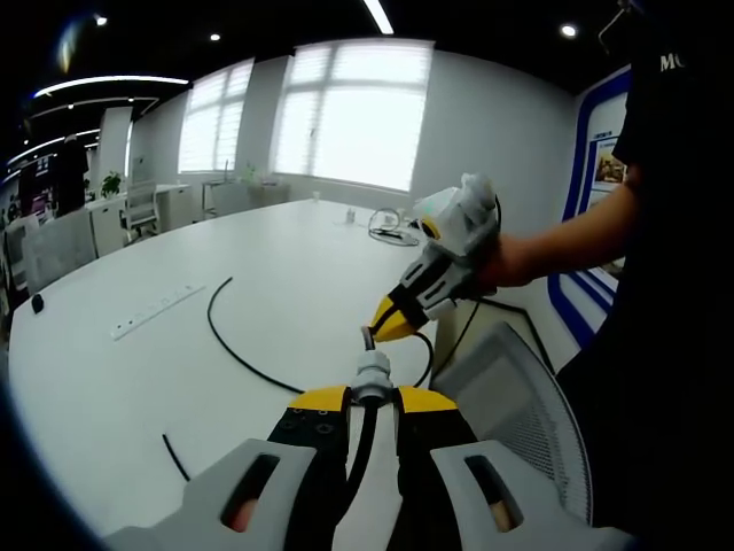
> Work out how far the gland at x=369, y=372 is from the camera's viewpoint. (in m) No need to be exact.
0.1
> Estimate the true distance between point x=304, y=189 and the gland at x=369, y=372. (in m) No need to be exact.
2.8
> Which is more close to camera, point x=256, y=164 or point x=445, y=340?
point x=445, y=340
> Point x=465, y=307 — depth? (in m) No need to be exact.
2.3
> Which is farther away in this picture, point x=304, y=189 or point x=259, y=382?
point x=304, y=189
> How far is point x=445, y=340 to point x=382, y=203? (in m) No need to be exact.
1.4
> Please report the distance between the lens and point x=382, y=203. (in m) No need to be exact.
2.4
